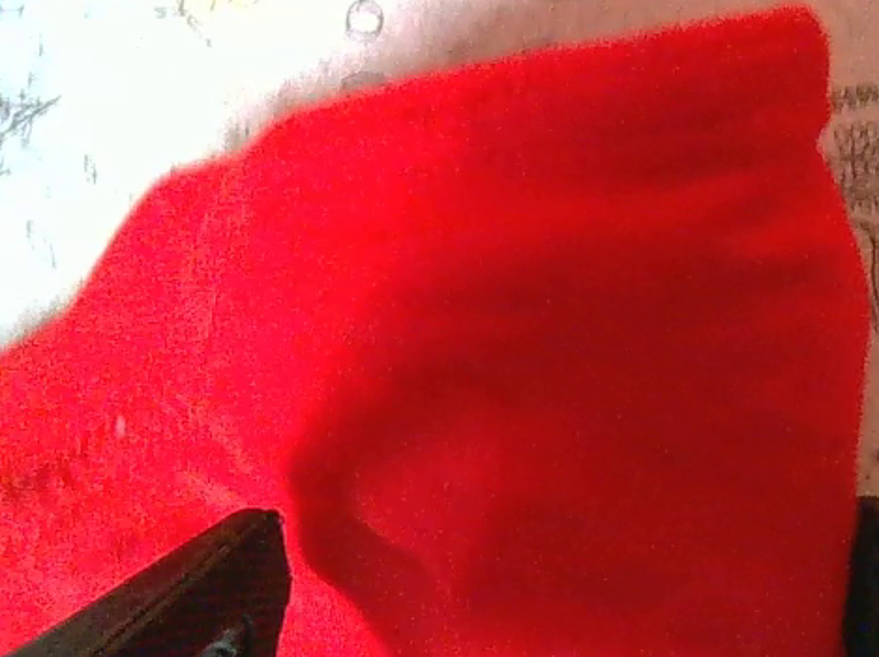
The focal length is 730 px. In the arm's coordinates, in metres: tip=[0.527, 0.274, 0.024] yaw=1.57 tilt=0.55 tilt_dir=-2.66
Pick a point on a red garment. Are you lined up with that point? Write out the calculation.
Red garment: at (514, 321)
Going straight down, the gripper lands at: (563, 534)
Offset right in the image ≈ -0.007 m
Offset up in the image ≈ 0.028 m
Image right, in the arm's axes = (cos(yaw), sin(yaw)) = (cos(1.57), sin(1.57)) = (0.001, 1.000)
Image up, in the arm's axes = (-sin(yaw), cos(yaw)) = (-1.000, 0.001)
Move = offset right × image right + offset up × image up = -0.007 × (0.001, 1.000) + 0.028 × (-1.000, 0.001) = (-0.028, -0.007) m
New position = tip + move = (0.527, 0.274) + (-0.028, -0.007) = (0.499, 0.267) m
Distance to move = √((-0.028)² + (-0.007)²) = 0.029 m
Lined up (within 0.02 m)? 0.029 ≥ 0.02, so no
